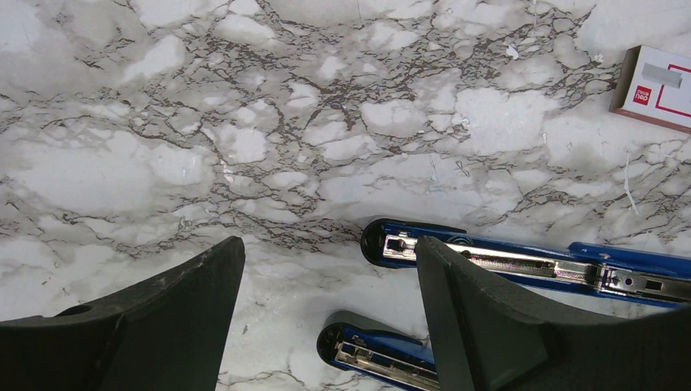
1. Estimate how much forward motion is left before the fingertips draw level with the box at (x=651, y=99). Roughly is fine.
About 10 centimetres.
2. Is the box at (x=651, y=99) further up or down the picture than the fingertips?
Up.
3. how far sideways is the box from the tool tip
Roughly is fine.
Right by 19 centimetres.
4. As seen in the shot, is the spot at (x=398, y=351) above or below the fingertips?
Below.
